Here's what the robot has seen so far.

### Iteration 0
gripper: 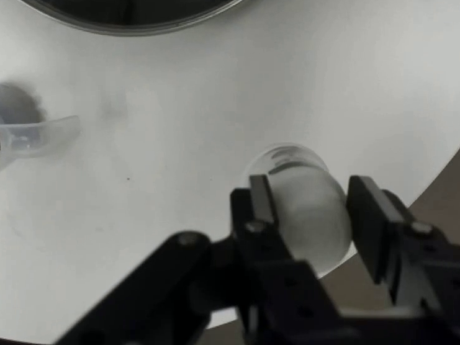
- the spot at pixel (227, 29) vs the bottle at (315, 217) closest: the bottle at (315, 217)
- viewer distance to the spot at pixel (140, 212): 443 mm

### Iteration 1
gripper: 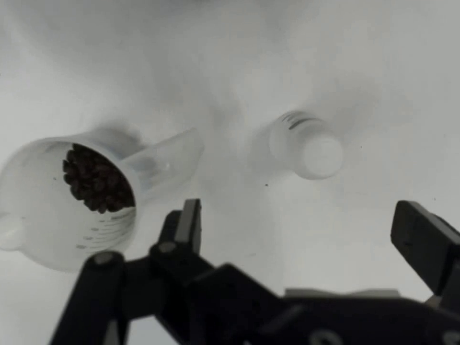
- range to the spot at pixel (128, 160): 201 mm
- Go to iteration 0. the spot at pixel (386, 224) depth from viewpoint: 135 mm
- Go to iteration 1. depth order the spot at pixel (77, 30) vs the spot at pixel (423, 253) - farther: the spot at pixel (77, 30)
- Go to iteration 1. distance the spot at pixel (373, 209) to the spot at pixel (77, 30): 268 mm
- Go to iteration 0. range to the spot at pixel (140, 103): 409 mm
